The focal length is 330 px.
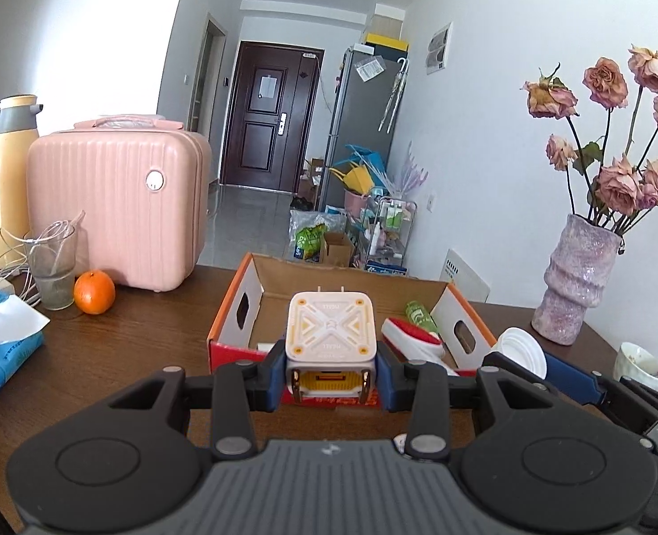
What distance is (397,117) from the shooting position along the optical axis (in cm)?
274.0

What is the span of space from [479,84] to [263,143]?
3578 millimetres

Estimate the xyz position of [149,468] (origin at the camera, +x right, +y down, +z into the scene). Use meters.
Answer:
(-0.033, 0.037, 0.047)

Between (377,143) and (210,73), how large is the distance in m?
2.243

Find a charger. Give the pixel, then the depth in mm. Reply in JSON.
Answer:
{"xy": [330, 333], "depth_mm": 137}

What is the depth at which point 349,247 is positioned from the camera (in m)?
2.266

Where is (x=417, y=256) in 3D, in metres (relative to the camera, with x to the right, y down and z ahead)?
(0.526, -0.066, 1.931)

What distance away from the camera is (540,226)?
0.912m

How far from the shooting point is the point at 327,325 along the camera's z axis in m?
0.140

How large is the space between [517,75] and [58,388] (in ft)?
5.158

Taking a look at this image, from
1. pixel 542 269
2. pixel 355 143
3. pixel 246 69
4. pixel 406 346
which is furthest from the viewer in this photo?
pixel 246 69

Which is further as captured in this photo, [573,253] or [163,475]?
[573,253]

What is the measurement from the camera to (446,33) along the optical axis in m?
1.668

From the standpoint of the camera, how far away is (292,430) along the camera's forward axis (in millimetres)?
296

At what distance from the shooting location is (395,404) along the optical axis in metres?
0.098

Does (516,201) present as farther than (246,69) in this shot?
No

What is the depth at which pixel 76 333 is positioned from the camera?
33.5cm

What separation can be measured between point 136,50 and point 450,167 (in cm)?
250.1
